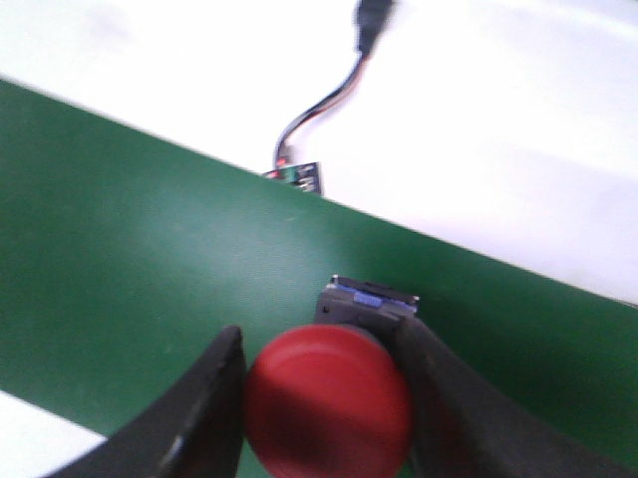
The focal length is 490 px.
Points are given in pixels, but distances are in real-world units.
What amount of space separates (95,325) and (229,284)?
2.87 inches

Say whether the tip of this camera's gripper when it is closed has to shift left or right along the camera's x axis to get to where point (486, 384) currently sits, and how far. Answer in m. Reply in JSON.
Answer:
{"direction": "right", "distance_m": 0.026}

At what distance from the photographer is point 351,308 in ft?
0.43

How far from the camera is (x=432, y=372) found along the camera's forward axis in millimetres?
87

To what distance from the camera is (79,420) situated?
0.816 ft

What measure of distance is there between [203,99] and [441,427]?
0.28 metres

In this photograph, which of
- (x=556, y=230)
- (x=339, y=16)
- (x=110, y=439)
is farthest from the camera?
(x=339, y=16)

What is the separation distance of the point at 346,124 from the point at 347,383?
232 millimetres

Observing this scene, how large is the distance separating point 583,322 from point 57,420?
1.047 ft

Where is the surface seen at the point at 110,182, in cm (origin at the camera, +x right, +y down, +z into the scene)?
(-10.5, -2.3, 25.1)

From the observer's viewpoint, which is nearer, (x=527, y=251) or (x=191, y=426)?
(x=191, y=426)

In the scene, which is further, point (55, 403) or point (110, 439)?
point (55, 403)

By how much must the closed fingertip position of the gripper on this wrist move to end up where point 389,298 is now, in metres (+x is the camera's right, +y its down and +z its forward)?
(0.018, -0.011, 0.027)

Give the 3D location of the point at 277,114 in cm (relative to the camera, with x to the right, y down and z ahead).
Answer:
(-2.5, -7.2, 31.2)

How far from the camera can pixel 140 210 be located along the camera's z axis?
0.816 feet

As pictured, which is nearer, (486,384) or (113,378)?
(486,384)

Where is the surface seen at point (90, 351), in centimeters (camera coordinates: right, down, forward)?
(-11.4, 6.2, 25.0)

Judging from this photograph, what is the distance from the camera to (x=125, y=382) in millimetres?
246

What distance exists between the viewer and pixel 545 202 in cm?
29.0

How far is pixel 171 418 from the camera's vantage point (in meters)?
0.08

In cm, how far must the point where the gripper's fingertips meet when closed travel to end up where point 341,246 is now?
12.0

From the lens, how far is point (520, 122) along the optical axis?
0.970ft

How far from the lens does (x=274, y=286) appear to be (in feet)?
0.78

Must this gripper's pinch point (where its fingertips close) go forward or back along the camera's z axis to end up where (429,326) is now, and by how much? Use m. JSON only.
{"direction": "forward", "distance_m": 0.112}

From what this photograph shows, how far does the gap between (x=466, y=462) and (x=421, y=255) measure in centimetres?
16.5

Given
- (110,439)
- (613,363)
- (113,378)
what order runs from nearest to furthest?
(110,439)
(613,363)
(113,378)
